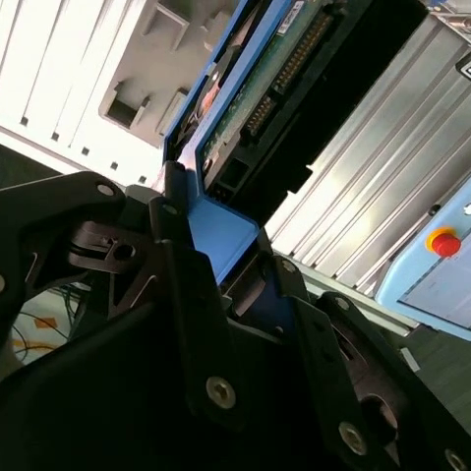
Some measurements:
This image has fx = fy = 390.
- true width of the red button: 4 cm
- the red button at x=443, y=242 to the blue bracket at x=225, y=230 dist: 46 cm
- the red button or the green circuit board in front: the green circuit board
